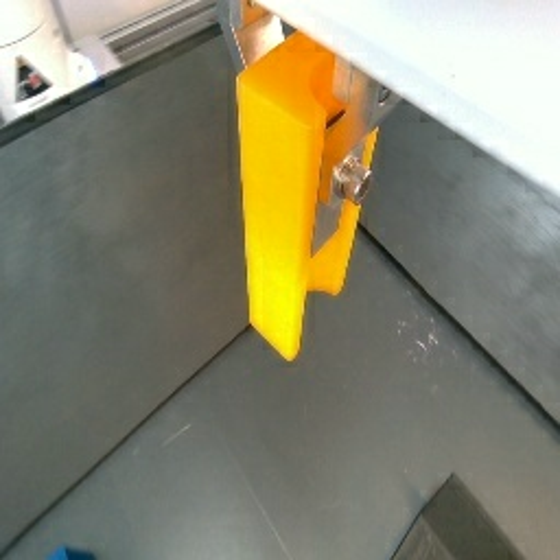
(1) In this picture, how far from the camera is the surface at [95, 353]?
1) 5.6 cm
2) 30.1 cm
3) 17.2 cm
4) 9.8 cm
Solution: 2) 30.1 cm
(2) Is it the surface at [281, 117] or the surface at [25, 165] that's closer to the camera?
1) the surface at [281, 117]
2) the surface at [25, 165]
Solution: 1) the surface at [281, 117]
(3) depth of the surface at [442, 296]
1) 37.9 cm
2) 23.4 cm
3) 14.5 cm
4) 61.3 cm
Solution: 1) 37.9 cm
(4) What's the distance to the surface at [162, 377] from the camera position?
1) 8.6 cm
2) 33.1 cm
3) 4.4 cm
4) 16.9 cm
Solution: 2) 33.1 cm
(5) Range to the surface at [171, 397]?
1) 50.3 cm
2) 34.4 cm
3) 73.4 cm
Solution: 2) 34.4 cm
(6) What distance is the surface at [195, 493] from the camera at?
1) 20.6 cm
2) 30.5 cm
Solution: 2) 30.5 cm
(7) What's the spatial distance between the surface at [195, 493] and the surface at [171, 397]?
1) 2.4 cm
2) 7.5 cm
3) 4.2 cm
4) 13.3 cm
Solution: 2) 7.5 cm
